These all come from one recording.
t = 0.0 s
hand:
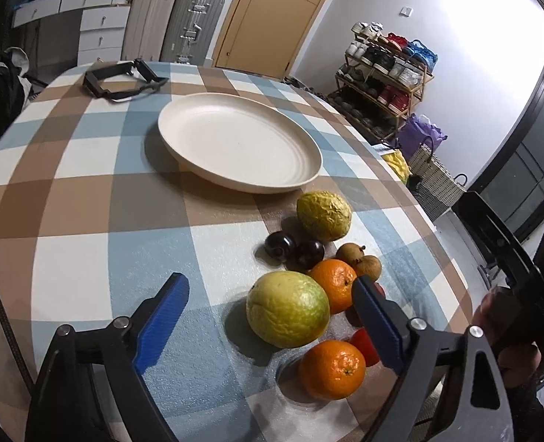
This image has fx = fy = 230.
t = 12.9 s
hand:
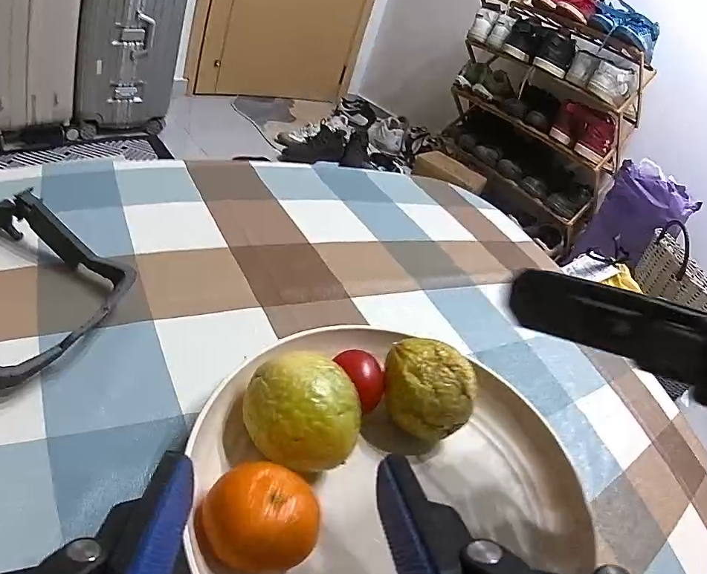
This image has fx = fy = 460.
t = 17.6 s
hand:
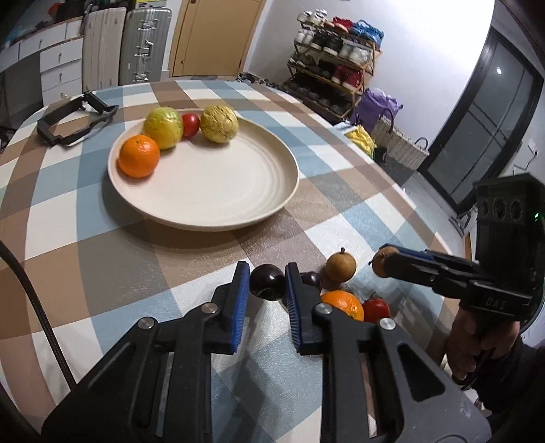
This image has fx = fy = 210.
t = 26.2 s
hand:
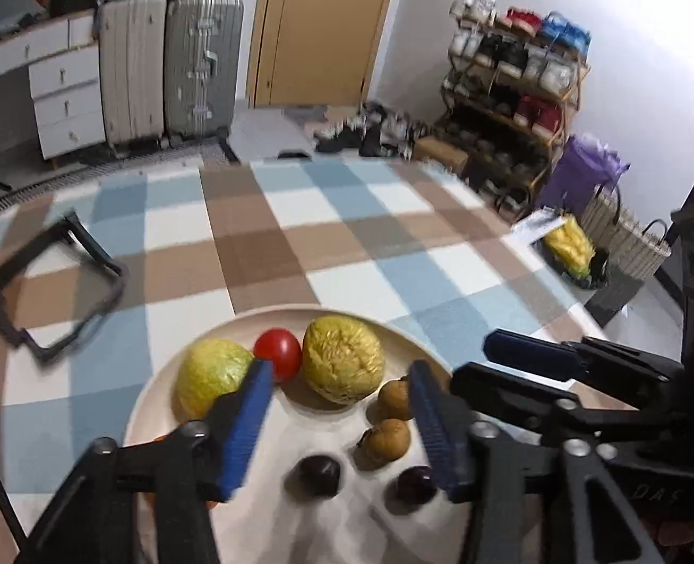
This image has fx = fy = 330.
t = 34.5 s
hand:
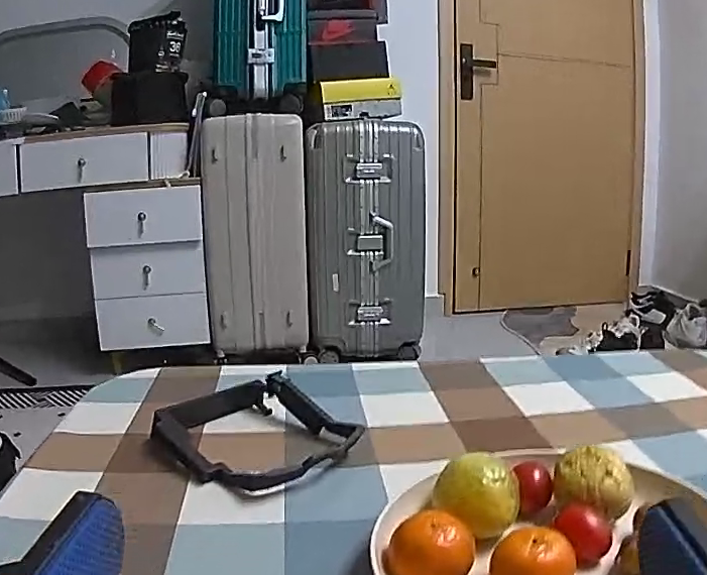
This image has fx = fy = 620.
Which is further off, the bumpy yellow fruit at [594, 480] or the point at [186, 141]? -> Farther: the point at [186, 141]
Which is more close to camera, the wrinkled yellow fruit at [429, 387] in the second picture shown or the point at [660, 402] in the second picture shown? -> Going with the wrinkled yellow fruit at [429, 387] in the second picture shown.
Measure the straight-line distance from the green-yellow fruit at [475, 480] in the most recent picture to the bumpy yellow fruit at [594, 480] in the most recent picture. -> The distance is about 0.069 meters.
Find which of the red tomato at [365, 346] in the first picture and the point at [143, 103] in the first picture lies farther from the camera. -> I think the point at [143, 103] in the first picture.
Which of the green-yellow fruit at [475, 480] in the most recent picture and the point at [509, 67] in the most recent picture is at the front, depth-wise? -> The green-yellow fruit at [475, 480] in the most recent picture sits closer.
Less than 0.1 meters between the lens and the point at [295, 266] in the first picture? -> nope
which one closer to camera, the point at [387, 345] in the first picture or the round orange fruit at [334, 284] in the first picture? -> That's the point at [387, 345] in the first picture.
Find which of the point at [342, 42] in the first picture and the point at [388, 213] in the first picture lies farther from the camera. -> The point at [342, 42] in the first picture is deeper.
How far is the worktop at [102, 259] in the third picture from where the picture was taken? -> Approximately 0.122 meters.
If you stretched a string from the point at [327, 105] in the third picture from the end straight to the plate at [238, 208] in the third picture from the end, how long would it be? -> Approximately 1.560 meters.
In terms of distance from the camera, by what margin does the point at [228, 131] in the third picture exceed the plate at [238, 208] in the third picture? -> by 0.040 meters
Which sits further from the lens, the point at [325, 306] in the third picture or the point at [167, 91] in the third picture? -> Farther: the point at [167, 91] in the third picture
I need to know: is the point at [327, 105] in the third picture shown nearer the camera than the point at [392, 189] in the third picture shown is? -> nope
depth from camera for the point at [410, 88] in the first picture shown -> That's 1.134 meters.
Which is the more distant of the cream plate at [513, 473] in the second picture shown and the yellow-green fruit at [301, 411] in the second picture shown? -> The more distant is the cream plate.
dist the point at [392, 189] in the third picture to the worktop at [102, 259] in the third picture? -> 0.436 meters or so.
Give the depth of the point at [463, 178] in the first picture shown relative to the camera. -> Around 1.125 meters.
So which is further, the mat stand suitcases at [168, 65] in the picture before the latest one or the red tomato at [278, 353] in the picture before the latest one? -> My answer is the mat stand suitcases.
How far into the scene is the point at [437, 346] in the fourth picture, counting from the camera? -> The depth is 0.243 meters.
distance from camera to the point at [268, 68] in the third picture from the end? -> 2.016 meters, roughly.
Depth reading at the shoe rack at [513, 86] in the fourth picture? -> The depth is 1.218 meters.
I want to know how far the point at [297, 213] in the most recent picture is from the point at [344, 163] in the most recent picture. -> Best guess: 0.206 meters.
